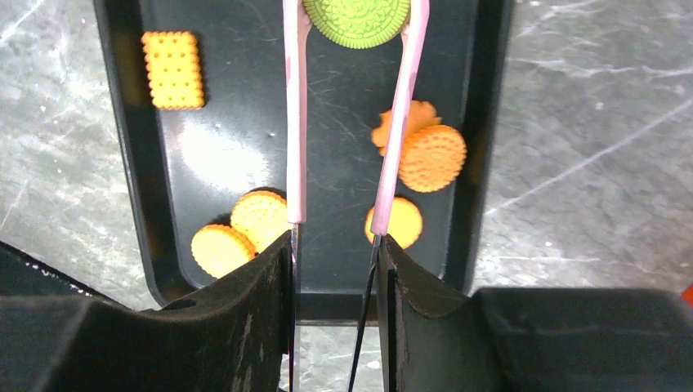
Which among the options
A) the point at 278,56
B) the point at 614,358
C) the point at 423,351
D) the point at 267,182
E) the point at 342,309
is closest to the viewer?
the point at 614,358

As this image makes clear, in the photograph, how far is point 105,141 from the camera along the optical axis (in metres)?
0.25

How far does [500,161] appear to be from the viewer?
25.8cm

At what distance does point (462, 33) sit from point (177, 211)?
0.777ft

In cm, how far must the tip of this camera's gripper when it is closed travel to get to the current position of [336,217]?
12.1

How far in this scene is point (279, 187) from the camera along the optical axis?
10.28 inches

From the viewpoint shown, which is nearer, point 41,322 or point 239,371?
point 41,322

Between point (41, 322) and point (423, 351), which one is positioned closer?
point (41, 322)

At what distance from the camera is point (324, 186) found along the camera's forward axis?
0.859 ft

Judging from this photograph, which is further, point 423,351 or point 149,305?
point 149,305

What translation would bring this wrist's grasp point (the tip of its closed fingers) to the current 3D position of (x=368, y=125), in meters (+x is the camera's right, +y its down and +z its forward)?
(0.017, -0.067, 0.098)

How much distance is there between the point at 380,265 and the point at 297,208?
0.04 meters

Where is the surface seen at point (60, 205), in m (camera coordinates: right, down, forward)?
(-0.221, 0.008, 0.265)

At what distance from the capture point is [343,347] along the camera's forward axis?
31.2 cm

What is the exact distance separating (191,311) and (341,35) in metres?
0.11

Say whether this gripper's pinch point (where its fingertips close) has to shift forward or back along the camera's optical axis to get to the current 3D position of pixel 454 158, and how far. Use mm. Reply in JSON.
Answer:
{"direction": "forward", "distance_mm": 90}

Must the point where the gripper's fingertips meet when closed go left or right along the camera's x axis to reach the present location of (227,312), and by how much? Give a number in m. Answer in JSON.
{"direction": "left", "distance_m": 0.017}

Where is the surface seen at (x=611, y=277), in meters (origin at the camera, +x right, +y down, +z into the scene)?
(0.215, 0.069, 0.291)

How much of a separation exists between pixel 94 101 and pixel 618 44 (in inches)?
13.98

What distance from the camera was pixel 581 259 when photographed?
285 millimetres

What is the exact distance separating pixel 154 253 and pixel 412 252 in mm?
193

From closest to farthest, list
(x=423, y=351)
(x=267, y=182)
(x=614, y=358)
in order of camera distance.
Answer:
(x=614, y=358)
(x=423, y=351)
(x=267, y=182)

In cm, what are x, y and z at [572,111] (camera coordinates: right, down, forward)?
(15.4, -5.8, 24.7)

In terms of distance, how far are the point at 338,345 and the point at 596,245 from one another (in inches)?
8.99

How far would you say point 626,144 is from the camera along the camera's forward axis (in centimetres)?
25.4

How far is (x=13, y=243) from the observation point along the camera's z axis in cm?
27.6

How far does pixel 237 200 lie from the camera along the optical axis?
0.26 meters
